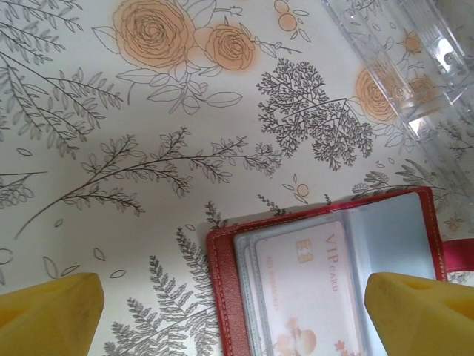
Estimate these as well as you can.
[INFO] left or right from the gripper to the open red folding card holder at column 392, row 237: right
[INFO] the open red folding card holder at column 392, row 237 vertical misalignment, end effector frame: 4 centimetres down
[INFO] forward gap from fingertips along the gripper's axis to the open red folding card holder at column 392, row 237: 8 centimetres
